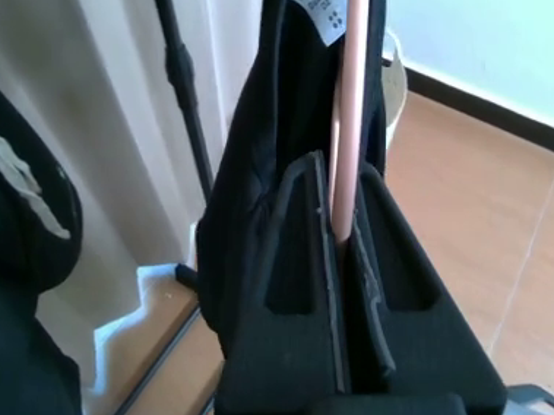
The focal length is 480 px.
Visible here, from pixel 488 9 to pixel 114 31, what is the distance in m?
1.140

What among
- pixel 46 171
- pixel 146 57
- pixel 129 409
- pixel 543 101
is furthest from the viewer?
pixel 543 101

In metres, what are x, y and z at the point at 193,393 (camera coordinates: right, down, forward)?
(-0.199, 0.444, 1.153)

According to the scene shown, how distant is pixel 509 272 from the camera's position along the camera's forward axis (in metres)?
1.295

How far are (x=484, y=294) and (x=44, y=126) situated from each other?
1.117m

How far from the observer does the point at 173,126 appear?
0.959 metres

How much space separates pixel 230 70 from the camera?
0.981 meters

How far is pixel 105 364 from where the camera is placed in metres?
1.199

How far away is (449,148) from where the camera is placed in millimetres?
1574

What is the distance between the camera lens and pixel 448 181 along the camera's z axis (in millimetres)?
1490

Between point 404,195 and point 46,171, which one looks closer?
point 46,171

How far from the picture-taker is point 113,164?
91.5 cm

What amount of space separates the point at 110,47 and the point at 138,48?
5.1cm

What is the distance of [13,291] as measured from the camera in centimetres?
41.7

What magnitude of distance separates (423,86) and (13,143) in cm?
158.7

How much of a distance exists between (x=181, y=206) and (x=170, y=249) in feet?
0.468

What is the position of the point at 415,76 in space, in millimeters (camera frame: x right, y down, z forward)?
(505, -479, 1697)

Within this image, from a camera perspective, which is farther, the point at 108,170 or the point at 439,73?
the point at 439,73

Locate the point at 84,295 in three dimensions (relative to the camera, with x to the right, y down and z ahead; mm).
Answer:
(-436, 199, 1093)

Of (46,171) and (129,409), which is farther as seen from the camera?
(129,409)

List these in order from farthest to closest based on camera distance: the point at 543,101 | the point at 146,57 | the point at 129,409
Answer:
the point at 543,101
the point at 129,409
the point at 146,57

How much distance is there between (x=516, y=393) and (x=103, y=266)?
902 millimetres

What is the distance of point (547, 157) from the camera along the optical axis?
1.521 m
